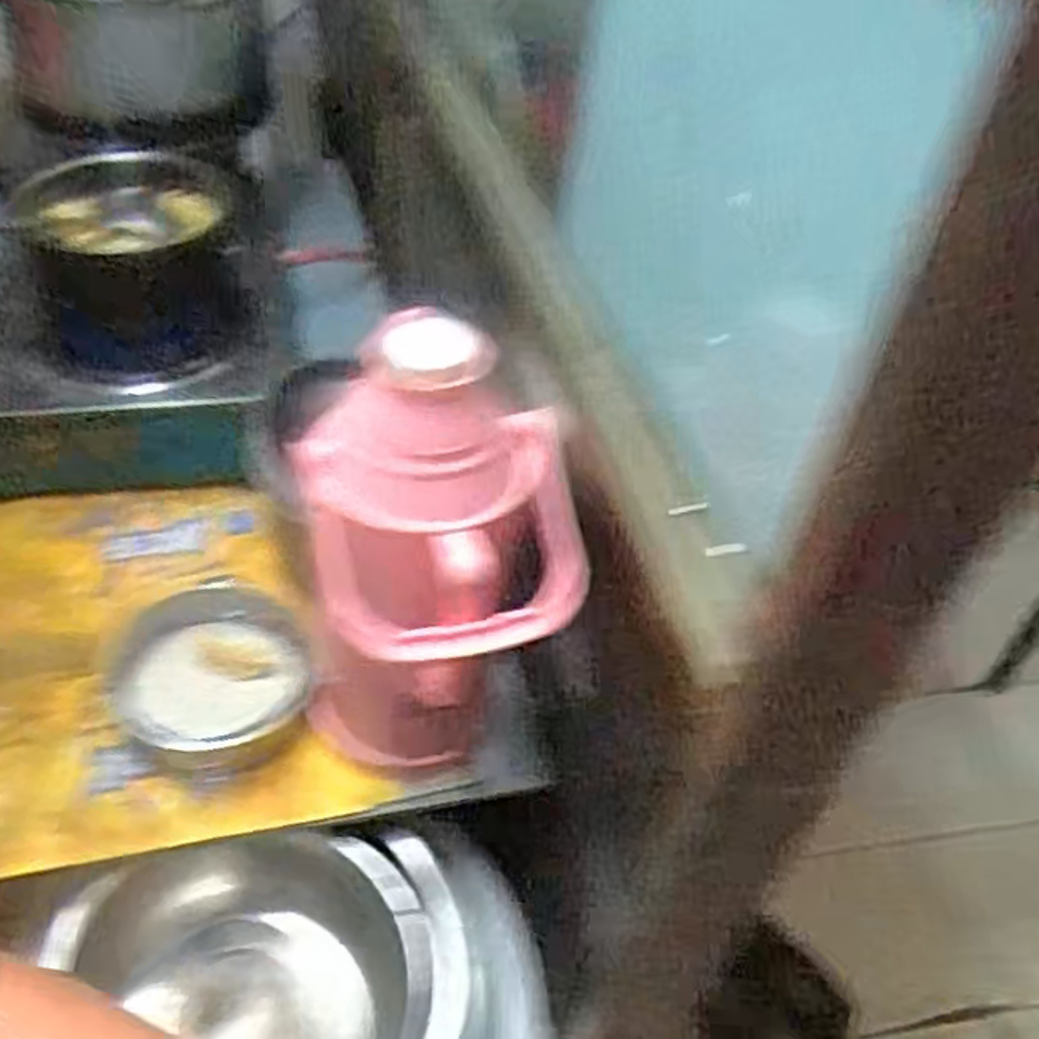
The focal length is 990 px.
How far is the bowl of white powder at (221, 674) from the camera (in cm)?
84.0
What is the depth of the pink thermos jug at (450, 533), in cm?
68.7
